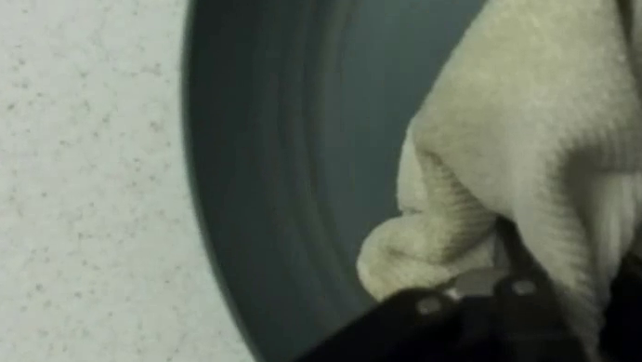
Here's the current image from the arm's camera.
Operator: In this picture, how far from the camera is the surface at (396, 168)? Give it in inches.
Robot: The depth is 8.1 in.
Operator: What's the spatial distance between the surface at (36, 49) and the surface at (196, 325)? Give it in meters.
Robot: Approximately 0.112 m.
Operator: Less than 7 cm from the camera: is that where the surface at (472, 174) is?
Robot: Nope
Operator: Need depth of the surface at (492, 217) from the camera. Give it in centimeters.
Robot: I'd estimate 17.2 cm.
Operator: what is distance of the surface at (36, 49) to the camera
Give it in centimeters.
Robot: 25.7 cm.
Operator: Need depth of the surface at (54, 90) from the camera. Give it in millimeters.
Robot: Roughly 257 mm from the viewpoint.
